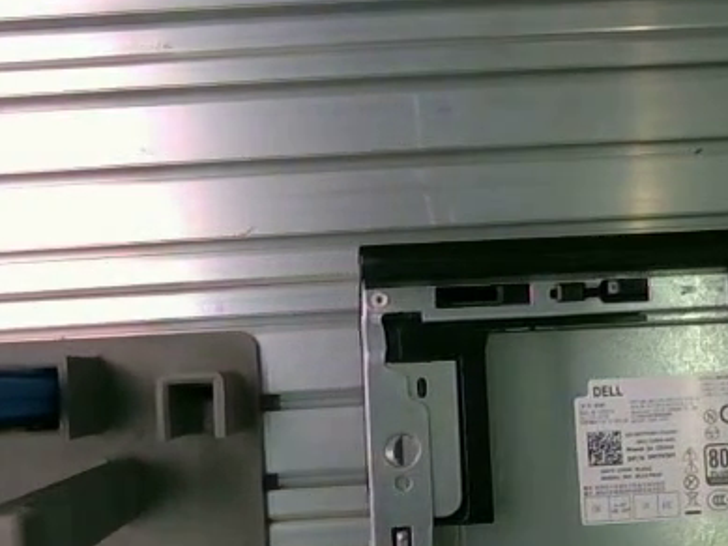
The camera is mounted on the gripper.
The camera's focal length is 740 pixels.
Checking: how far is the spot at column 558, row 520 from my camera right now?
0.209 m

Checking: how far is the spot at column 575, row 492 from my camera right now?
0.210 m

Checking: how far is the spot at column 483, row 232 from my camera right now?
0.379 m

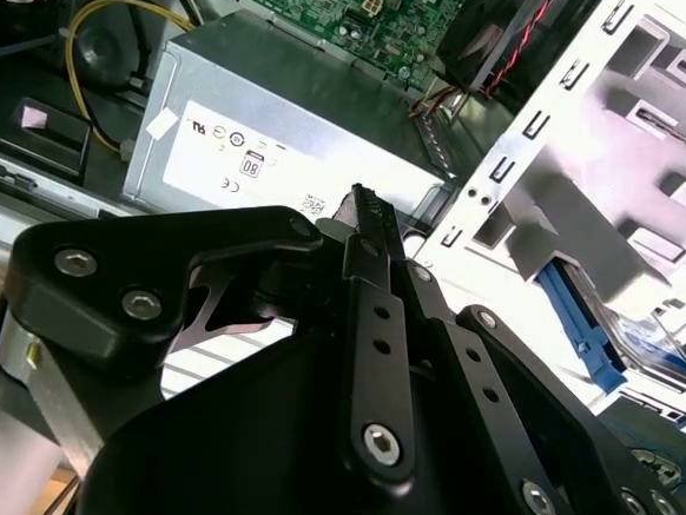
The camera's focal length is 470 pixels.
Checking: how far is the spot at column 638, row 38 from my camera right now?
0.295 m

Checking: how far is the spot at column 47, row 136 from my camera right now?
0.209 m

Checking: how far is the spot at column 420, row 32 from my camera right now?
0.299 m

